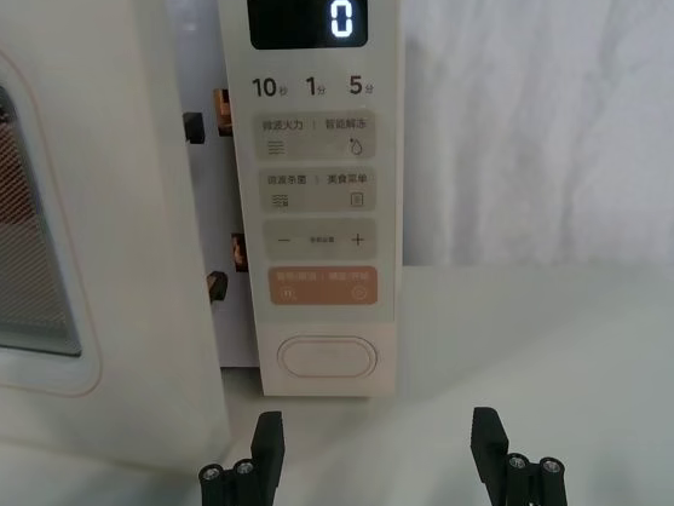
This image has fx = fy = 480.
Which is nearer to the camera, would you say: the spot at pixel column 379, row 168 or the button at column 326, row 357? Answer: spot at pixel column 379, row 168
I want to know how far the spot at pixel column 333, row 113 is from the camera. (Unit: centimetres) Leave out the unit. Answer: 22.5
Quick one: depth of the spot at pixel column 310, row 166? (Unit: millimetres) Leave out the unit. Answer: 235
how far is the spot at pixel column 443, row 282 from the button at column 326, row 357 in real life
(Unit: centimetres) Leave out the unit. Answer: 21.4
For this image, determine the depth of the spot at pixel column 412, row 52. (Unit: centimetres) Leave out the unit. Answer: 50.3
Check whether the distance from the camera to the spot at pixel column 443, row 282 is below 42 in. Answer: Yes.
